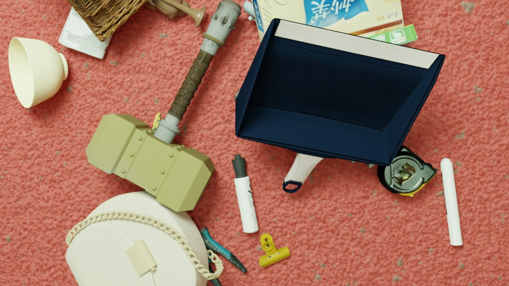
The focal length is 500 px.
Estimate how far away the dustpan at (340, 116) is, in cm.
70.9
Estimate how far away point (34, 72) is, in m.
0.806
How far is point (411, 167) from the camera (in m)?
0.749
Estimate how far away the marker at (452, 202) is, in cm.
76.7
